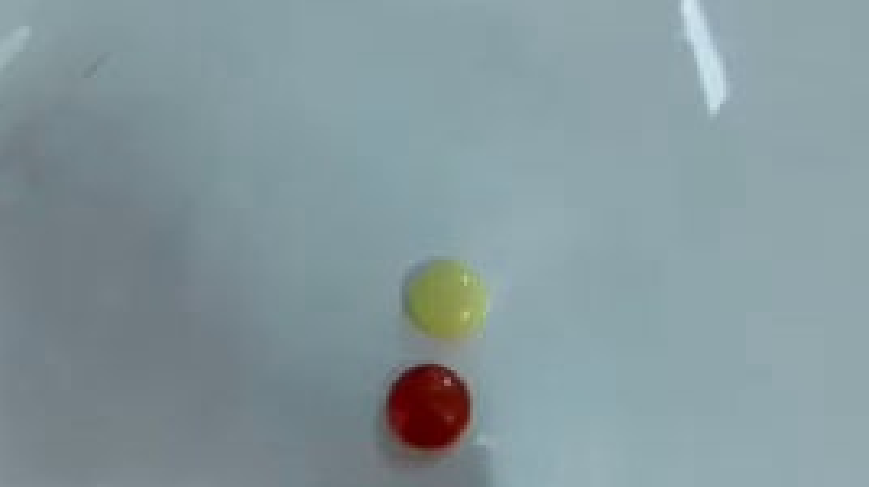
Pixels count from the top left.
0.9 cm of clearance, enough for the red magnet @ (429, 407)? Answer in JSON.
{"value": false}
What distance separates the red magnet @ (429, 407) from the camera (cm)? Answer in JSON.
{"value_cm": 12.1}
